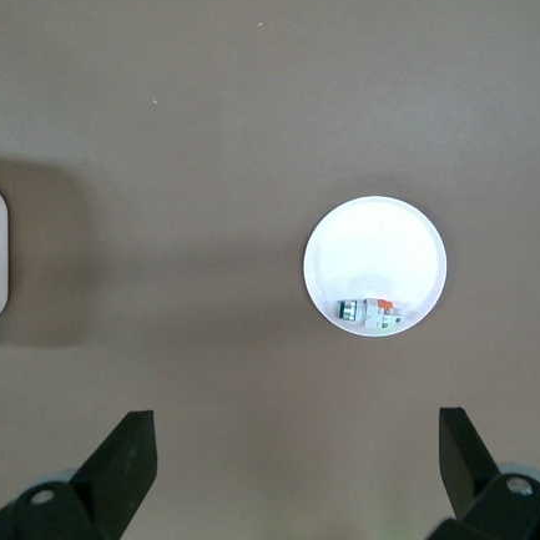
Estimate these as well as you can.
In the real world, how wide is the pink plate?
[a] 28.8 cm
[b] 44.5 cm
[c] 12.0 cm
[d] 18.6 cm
d
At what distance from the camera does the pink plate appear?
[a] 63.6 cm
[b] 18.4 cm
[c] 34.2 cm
a
